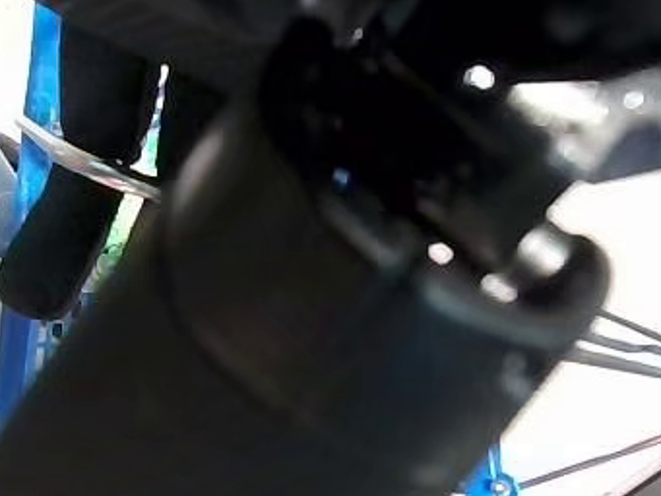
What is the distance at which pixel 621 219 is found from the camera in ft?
1.953

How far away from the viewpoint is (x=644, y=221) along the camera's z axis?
0.606 meters

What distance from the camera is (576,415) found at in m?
0.558

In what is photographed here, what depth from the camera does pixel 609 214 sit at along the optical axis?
591mm

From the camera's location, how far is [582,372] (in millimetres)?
564

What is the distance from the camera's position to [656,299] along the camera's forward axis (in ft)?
1.984

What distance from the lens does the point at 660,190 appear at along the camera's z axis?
0.617m
